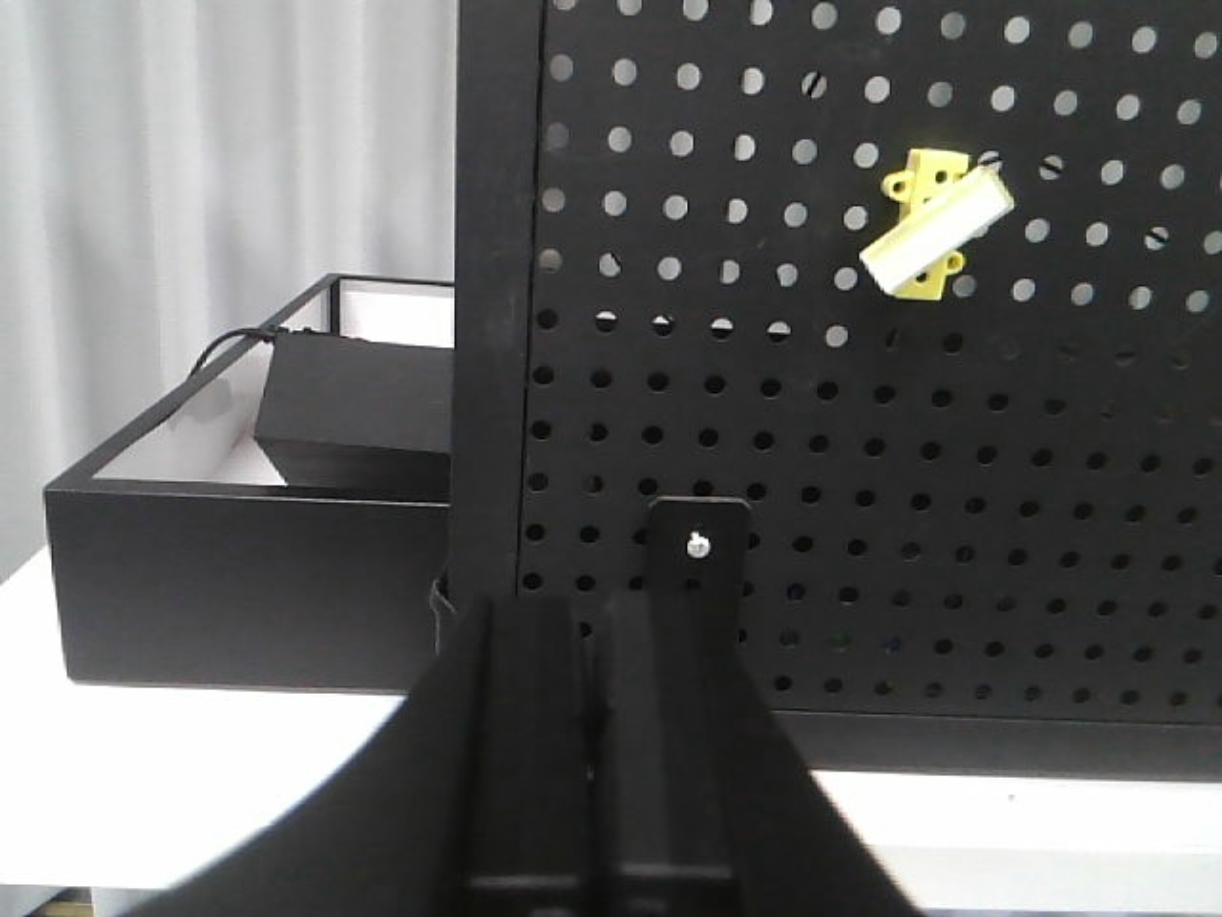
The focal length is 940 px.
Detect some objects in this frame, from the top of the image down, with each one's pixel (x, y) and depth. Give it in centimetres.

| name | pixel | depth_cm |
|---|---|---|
| yellow plastic bracket | [928, 172] | 23.6 |
| black box | [337, 409] | 31.1 |
| black perforated panel | [999, 497] | 27.1 |
| black open box | [178, 556] | 30.4 |

